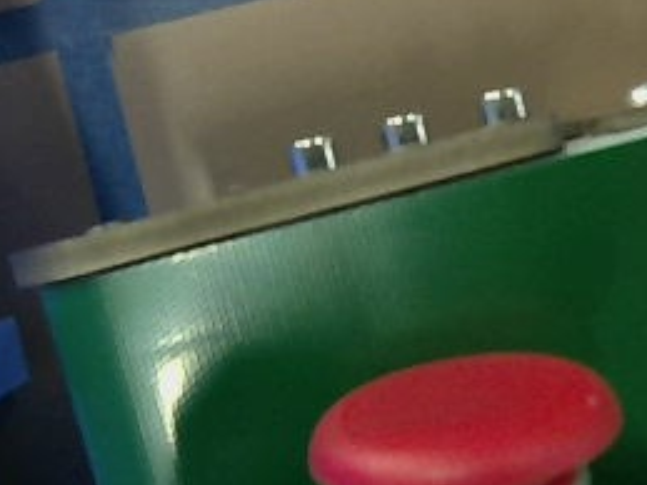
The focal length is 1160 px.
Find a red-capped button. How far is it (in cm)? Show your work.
Location: (468, 436)
Edge pixels: (312, 467), (622, 415)
Size in the image = √((622 − 312)² + (467 − 415)²) = 314 px
Physical size ≈ 4.2 cm
Distance from the camera = focal length × physical size ÷ size in the image = 1160 × 4.2 ÷ 314 = 15.5 cm
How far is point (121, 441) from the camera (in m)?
0.178
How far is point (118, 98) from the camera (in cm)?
24.1
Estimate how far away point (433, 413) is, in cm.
15.6
